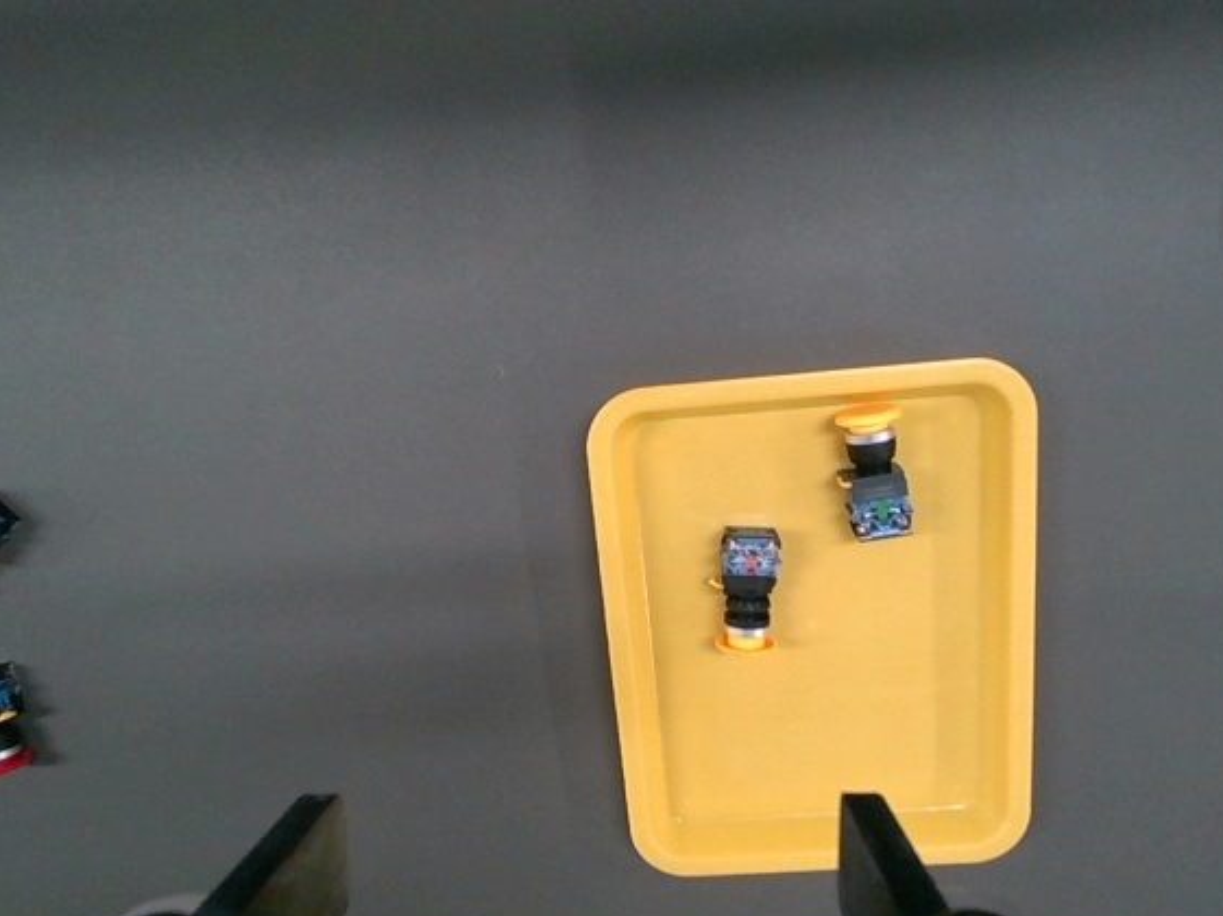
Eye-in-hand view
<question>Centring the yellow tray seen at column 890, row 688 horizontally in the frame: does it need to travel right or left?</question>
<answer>Left</answer>
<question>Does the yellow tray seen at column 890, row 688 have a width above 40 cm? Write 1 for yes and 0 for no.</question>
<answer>0</answer>
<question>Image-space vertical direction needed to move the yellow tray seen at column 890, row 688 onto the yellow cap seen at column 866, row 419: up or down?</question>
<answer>Up</answer>
